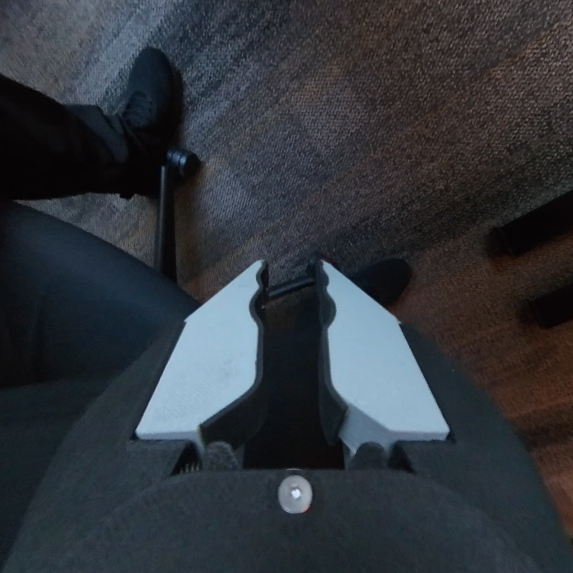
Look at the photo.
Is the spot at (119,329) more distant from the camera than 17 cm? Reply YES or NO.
YES
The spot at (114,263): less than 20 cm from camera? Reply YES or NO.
NO
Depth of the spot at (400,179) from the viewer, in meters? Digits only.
0.618
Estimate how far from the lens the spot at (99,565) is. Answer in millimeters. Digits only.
42
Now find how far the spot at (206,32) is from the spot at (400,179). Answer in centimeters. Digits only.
49.4
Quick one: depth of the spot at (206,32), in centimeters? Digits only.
60.7
